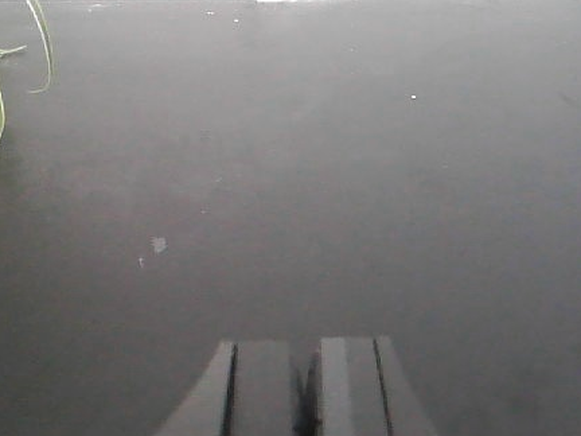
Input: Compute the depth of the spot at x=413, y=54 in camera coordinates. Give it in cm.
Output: 63.9
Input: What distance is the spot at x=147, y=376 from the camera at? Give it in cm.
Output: 29.8
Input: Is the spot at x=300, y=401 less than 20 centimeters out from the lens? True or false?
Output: true
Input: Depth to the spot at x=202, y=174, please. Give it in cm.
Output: 44.8
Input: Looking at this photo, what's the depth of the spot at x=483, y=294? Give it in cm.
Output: 34.2
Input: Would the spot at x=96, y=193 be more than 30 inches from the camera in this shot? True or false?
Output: false
